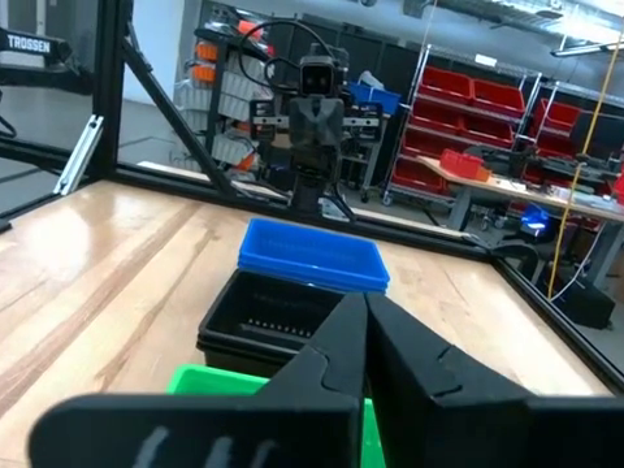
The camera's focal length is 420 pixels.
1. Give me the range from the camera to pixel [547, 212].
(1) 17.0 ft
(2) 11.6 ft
2
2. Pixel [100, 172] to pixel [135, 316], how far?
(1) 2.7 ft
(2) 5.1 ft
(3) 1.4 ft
3
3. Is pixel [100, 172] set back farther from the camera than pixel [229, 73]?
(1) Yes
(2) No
2
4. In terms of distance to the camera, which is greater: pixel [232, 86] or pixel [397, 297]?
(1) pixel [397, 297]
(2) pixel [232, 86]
2
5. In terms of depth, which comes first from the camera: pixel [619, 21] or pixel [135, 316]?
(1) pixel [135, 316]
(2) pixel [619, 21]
1
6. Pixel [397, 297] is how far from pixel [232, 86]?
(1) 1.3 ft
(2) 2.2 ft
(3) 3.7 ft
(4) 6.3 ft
4
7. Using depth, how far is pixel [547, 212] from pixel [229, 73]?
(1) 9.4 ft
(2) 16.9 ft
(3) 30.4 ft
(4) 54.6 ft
1
